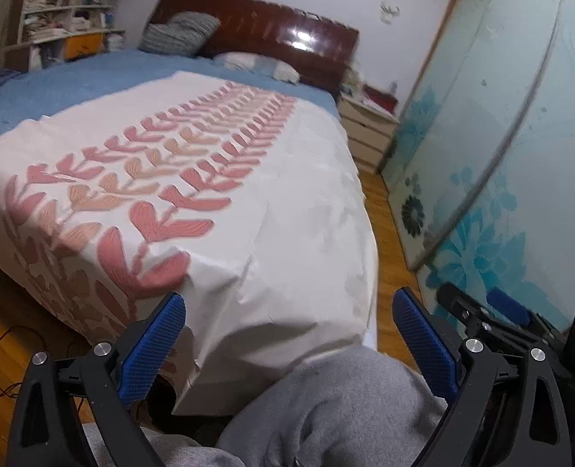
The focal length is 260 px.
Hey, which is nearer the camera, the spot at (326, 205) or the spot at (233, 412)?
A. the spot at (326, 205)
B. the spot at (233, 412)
B.
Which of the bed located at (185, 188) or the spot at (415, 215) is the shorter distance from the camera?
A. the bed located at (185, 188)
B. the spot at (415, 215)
A.
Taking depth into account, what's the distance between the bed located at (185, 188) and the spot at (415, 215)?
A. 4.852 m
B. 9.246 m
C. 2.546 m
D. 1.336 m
D.
